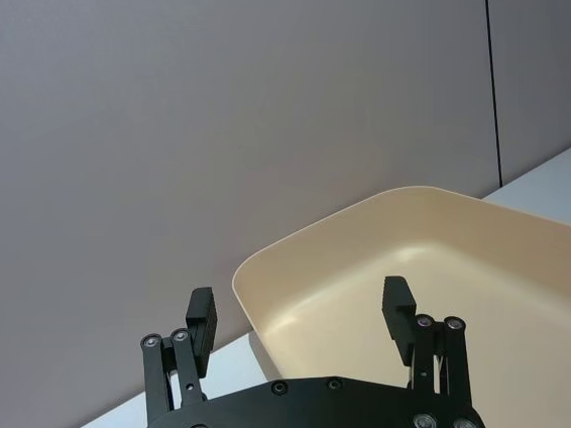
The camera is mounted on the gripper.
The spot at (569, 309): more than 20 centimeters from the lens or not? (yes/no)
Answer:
yes
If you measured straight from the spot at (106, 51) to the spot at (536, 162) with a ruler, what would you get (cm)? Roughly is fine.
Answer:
58 centimeters
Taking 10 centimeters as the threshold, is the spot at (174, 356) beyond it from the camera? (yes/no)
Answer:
yes
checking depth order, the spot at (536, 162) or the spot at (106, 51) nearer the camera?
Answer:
the spot at (106, 51)
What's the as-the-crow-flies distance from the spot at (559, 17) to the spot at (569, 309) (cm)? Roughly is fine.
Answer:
41 centimeters
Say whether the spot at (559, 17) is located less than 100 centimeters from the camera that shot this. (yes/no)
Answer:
yes
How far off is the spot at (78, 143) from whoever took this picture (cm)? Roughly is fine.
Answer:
31 centimeters
